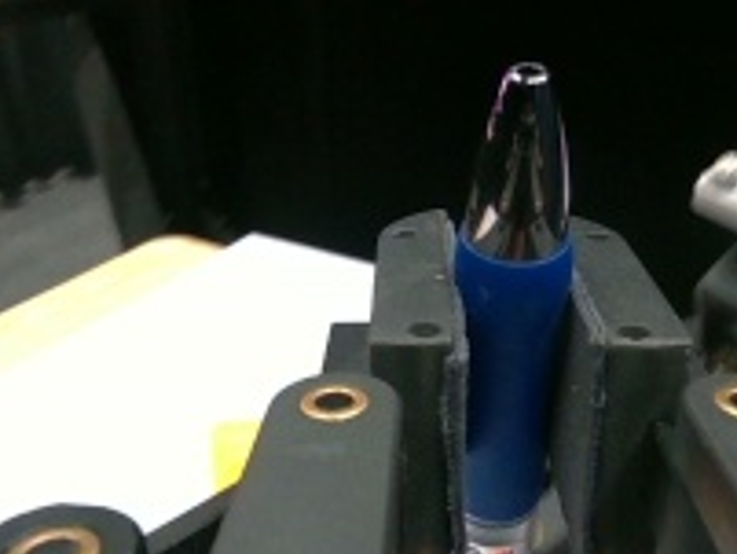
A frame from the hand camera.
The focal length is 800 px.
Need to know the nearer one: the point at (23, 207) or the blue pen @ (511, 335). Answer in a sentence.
The blue pen @ (511, 335) is the nearer one.
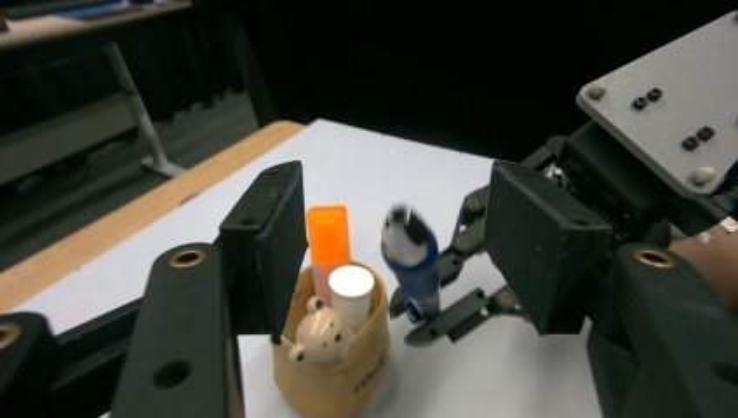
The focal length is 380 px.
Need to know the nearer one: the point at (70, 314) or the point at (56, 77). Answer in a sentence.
The point at (70, 314) is the nearer one.
